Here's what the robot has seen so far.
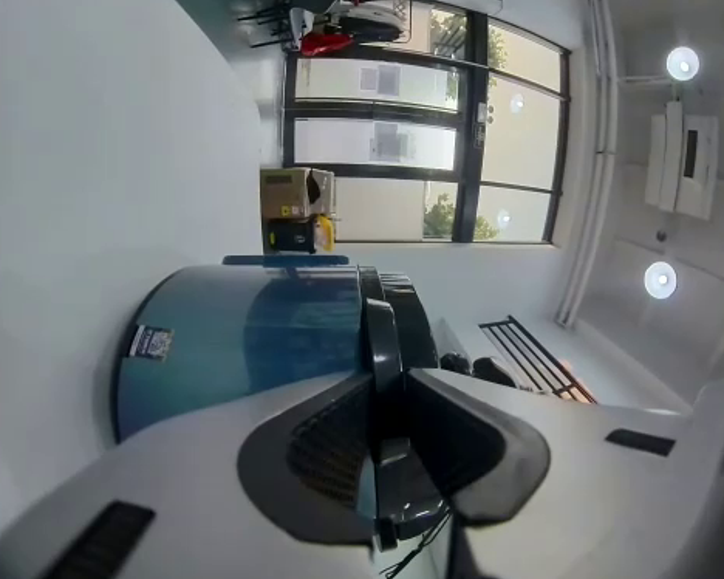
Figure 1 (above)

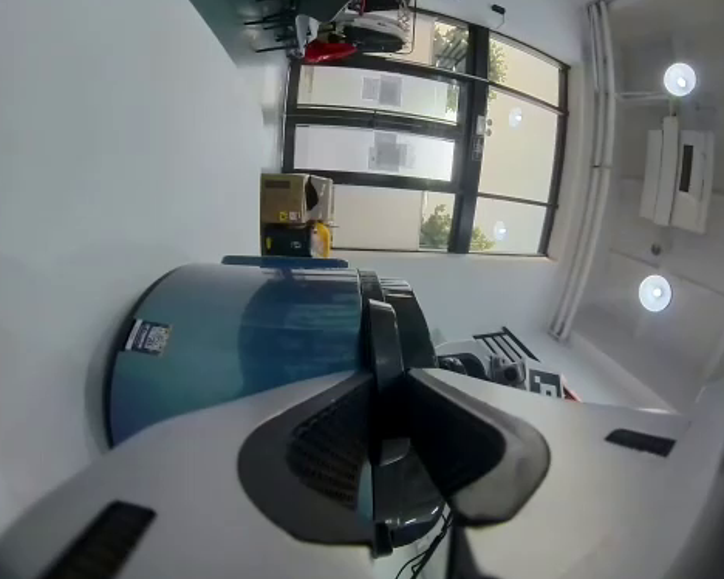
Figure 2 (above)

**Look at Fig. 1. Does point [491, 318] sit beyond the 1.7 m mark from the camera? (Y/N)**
Y.

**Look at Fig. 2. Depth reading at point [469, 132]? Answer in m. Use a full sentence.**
The distance from the camera to point [469, 132] is 2.66 m.

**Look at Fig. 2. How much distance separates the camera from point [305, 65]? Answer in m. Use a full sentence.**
The z-distance from the camera to point [305, 65] is 2.26 m.

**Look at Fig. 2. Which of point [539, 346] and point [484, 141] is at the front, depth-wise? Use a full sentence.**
Of the two, point [539, 346] and point [484, 141], the one nearest the camera is point [484, 141].

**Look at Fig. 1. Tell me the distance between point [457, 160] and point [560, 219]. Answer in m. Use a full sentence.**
Going straight from point [457, 160] to point [560, 219] covers 2.34 m.

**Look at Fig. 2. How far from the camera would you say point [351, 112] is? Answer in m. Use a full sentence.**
The camera is separated from point [351, 112] by 2.57 m.

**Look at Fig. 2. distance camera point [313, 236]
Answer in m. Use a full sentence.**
Point [313, 236] sits 2.58 m from the camera.

